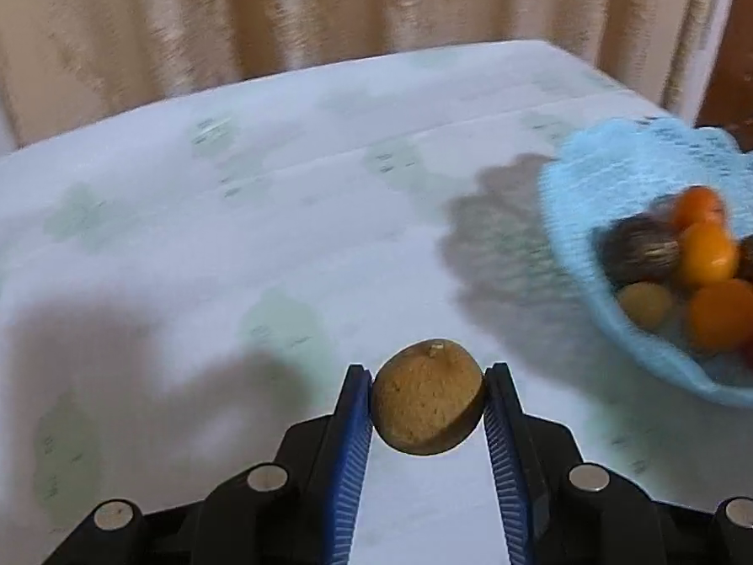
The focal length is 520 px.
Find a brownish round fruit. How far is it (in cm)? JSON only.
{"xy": [430, 389], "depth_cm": 11.2}
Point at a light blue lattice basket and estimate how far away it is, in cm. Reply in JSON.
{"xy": [608, 173], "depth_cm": 30.1}
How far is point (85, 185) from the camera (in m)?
0.32
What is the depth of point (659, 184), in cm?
31.3
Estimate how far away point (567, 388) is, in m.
0.23
